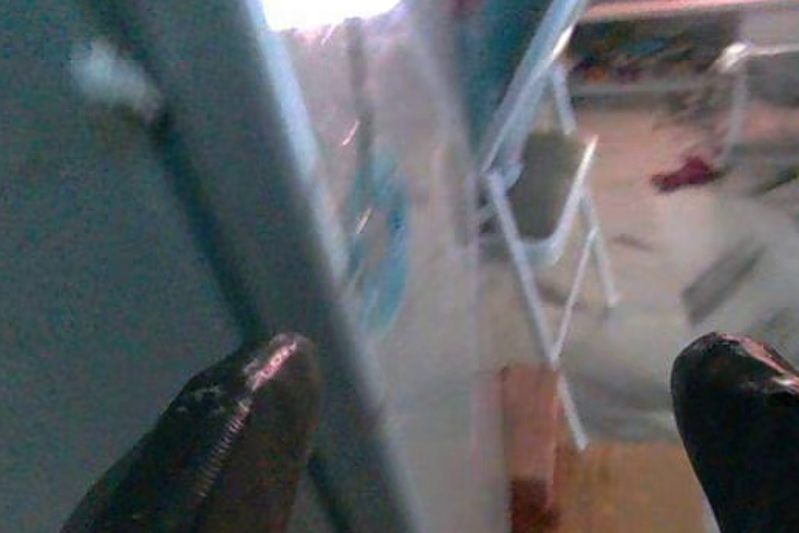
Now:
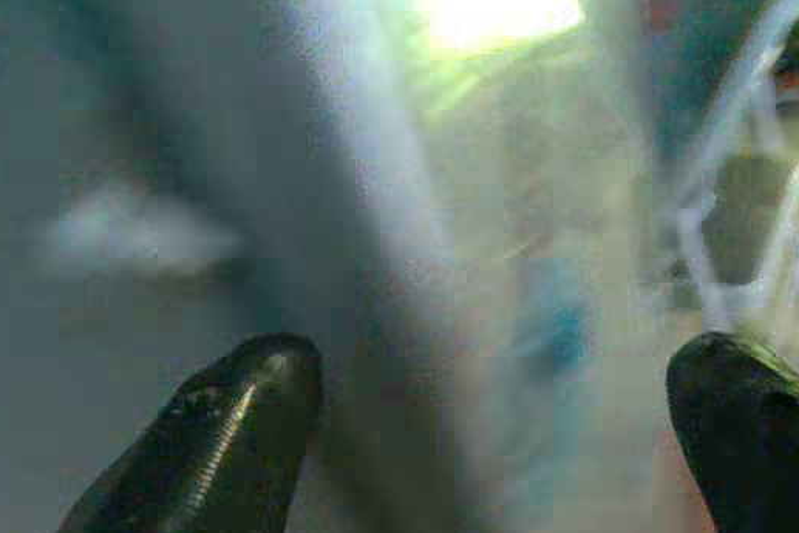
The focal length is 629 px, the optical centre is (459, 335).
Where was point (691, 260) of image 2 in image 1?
[499, 219]
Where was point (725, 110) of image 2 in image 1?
[520, 87]
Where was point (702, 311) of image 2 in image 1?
[510, 264]
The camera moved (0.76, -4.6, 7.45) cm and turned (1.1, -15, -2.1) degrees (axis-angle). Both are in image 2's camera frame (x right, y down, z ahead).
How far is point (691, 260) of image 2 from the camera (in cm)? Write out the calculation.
In image 1: (499, 219)
Lens distortion: small
Corrected for the turn = (499, 219) rotated by (-1.1, 15, 2.1) degrees = (675, 230)
Shift in y = 230 − 260 = -30 px
Pixels from centre = 230 − 335 = -105 px
Depth = (focal length × move down − pixels from centre × move ahead) ÷ shift = (629 × (-4.6) − (-105) × 7.45) ÷ (-30) = (-2893.4 − (-782.25)) ÷ (-30) = -2111.15 ÷ (-30) = 70.4 cm
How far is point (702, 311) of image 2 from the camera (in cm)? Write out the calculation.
In image 1: (510, 264)
Lens distortion: small
Corrected for the turn = (510, 264) rotated by (-1.1, 15, 2.1) degrees = (686, 278)
Shift in y = 278 − 311 = -33 px
Pixels from centre = 278 − 335 = -57 px
Depth = (focal length × move down − pixels from centre × move ahead) ÷ shift = (629 × (-4.6) − (-57) × 7.45) ÷ (-33) = (-2893.4 − (-424.65)) ÷ (-33) = -2468.75 ÷ (-33) = 74.8 cm
